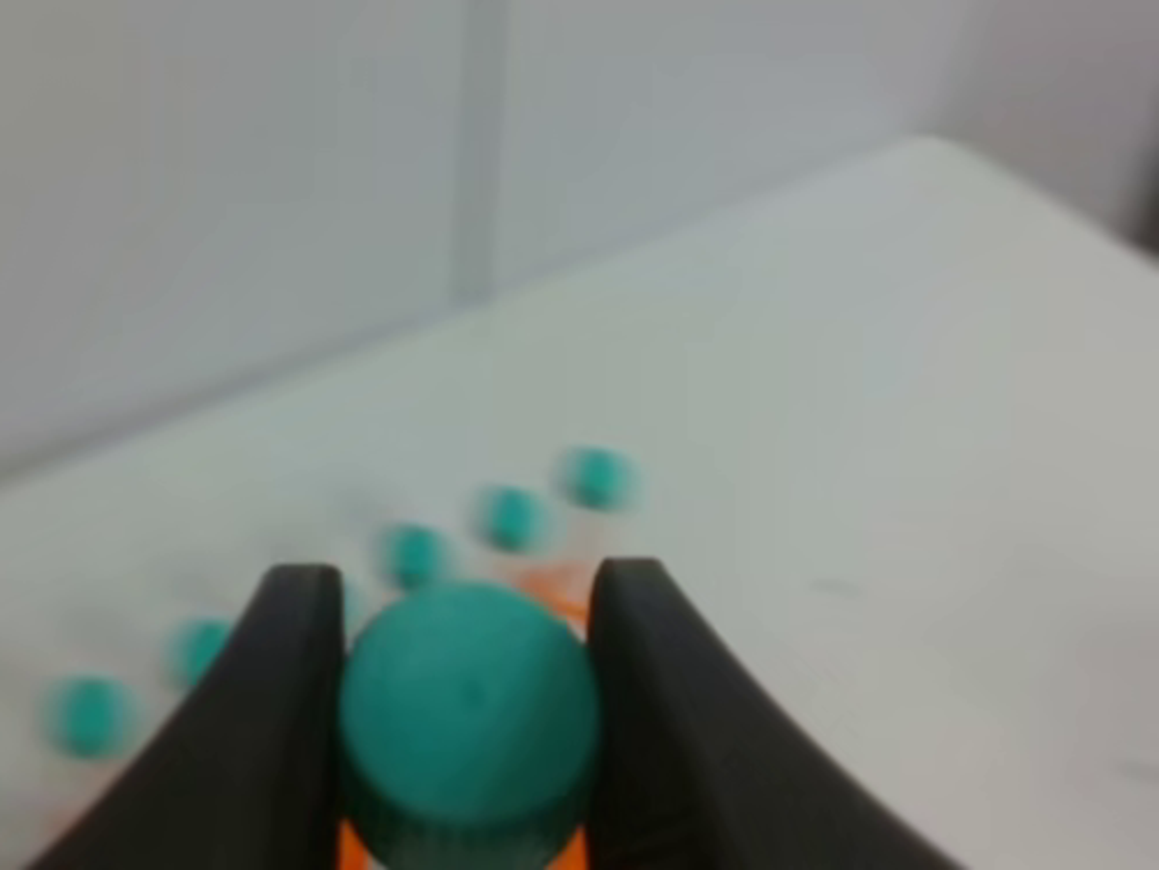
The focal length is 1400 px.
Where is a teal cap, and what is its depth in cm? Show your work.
Pixel: (468, 720)
Edges: (341, 726), (598, 726)
Size in pixels = 598 − 341 = 257 px
True size ≈ 1.9 cm
Distance from the camera = focal length × true size / size in pixels = 1400 × 1.9 / 257 = 10.4 cm
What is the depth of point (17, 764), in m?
0.473
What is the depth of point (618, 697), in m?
0.106
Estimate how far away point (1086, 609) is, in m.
0.544
